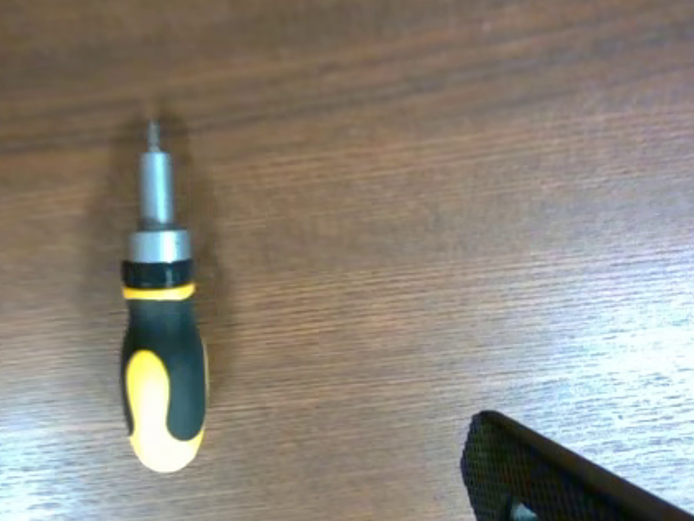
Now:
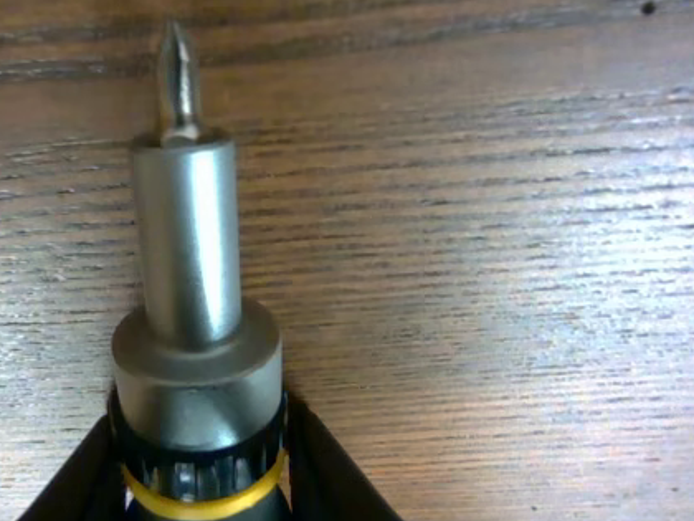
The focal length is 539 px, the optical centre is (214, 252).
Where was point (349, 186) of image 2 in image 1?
[232, 178]
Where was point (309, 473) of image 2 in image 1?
on the gripper
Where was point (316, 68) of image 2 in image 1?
[213, 134]
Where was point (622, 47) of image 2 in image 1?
[316, 122]
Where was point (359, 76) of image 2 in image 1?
[229, 136]
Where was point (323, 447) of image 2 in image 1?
on the gripper
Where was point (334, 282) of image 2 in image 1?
[233, 222]
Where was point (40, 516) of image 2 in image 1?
on the gripper
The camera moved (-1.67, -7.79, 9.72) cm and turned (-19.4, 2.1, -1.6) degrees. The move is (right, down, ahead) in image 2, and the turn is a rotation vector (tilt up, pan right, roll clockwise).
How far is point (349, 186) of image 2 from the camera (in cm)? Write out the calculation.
In image 1: (232, 178)
Lens distortion: small
Without the rotation = (232, 178) rotated by (19.4, -2.1, 1.6) degrees = (218, -25)
Parallax in y = -25 - 186 = -211 px
Pixels from centre = -25 - 252 = -277 px
Depth = (focal length × move down - pixels from centre × move ahead) / parallax = (539 × (-7.79) - (-277) × 9.72) / (-211) = (-4198.81 - (-2692.44)) / (-211) = -1506.37 / (-211) = 7.1 cm
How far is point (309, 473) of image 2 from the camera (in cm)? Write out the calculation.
In image 1: it moves with the camera, so can't triangulate
Depth ≈ 7.1 cm
